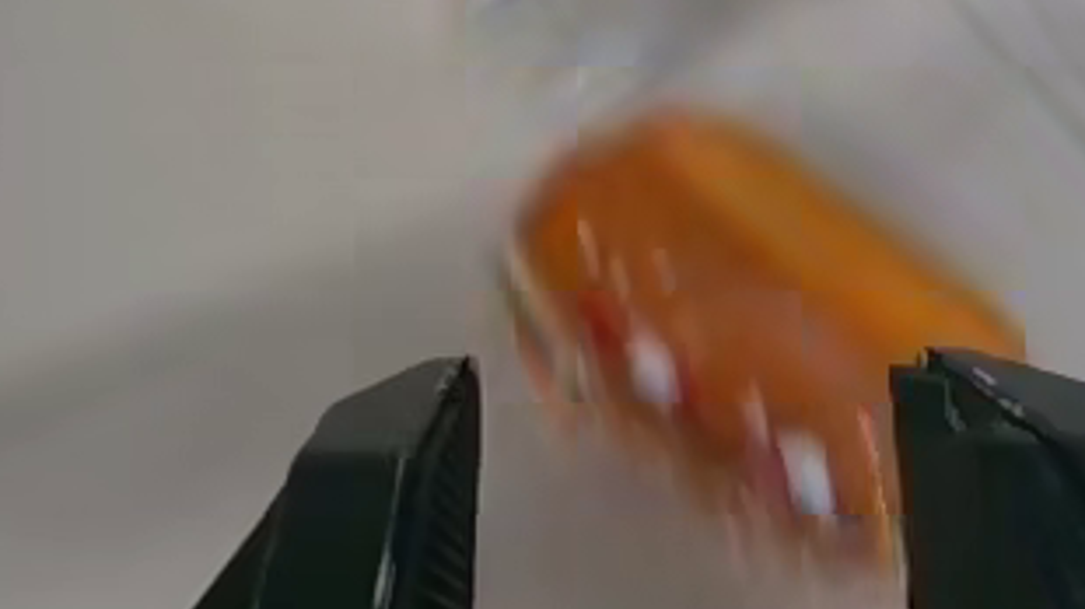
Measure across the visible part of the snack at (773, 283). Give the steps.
Real size ≈ 4.5 cm
Edge pixels: (652, 456), (840, 190)
Size in pixels = √((840 − 652)² + (456 − 190)²) = 326 px
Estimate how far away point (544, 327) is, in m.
0.18
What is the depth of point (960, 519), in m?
0.08
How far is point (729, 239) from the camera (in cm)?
17.5
